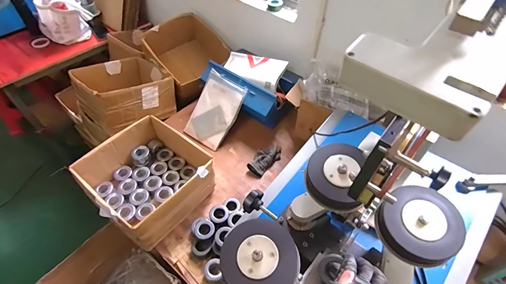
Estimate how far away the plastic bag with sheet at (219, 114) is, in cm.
113.9
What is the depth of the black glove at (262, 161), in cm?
109.7
